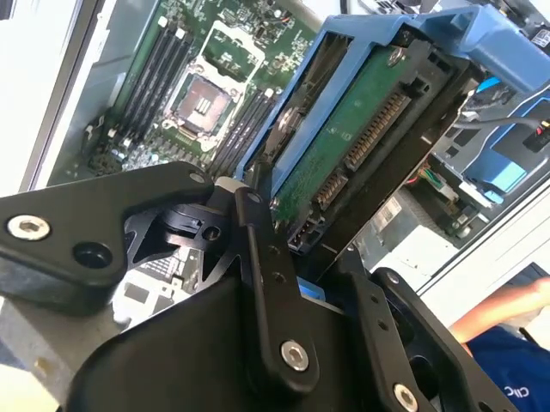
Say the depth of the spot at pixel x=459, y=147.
0.350 meters

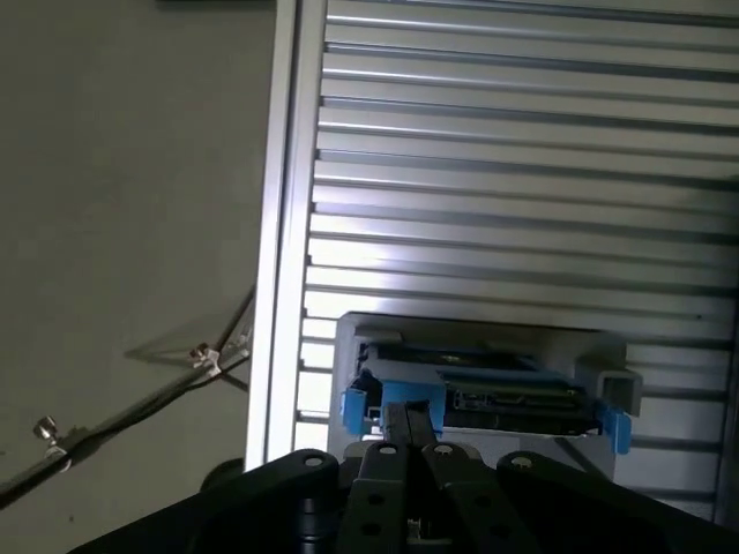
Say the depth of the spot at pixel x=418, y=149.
0.342 meters

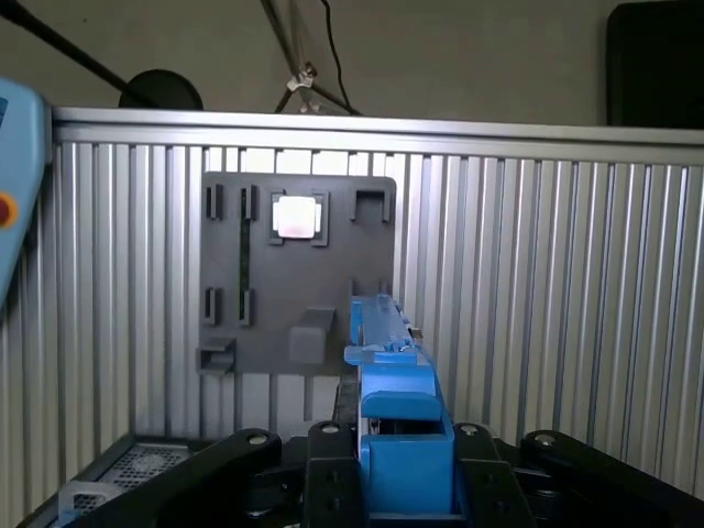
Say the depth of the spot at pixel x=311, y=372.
0.475 meters

